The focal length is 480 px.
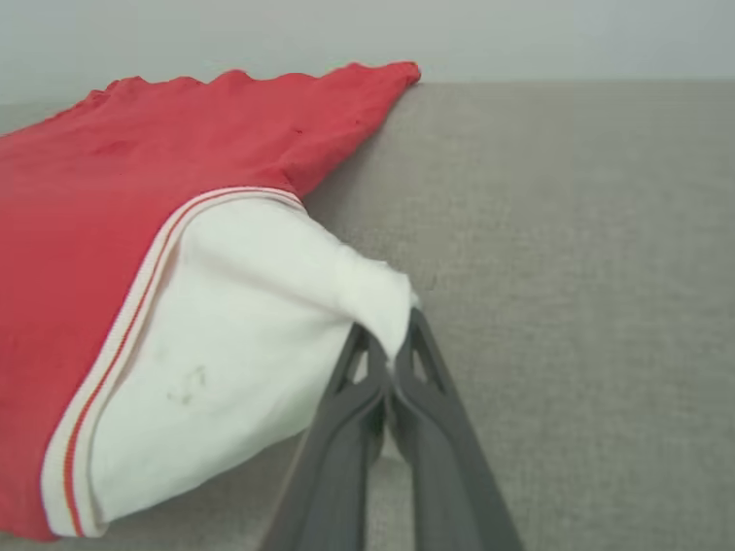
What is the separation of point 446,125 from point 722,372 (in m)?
0.226

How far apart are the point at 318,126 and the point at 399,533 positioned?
0.885 feet

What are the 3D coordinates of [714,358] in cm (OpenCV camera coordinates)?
(13.9, 3.3, 18.3)

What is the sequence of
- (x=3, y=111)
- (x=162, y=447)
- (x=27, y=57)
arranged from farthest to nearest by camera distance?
1. (x=27, y=57)
2. (x=3, y=111)
3. (x=162, y=447)

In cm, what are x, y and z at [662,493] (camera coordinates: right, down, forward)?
(10.1, 7.5, 15.5)

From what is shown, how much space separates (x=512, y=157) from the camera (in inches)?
11.45

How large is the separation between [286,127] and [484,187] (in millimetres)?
152

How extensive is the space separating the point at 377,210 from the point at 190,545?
18.4 centimetres

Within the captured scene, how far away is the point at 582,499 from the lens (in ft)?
0.517

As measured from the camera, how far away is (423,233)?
25.2cm

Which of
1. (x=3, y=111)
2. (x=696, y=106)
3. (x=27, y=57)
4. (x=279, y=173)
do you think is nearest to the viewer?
(x=279, y=173)

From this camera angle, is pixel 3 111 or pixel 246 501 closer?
pixel 246 501

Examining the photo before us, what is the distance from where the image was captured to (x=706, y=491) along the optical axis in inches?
6.00

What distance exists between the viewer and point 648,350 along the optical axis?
7.43 inches

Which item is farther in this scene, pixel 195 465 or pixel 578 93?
pixel 578 93

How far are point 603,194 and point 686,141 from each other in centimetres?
8.1

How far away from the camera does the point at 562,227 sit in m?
0.241

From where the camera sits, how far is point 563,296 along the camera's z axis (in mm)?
212

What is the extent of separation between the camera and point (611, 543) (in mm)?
148

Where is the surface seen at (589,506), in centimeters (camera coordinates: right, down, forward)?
(7.6, 7.9, 15.6)

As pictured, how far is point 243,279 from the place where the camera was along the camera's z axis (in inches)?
6.51

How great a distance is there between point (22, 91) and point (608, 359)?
0.936 meters

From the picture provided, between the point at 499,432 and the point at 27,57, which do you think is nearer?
the point at 499,432
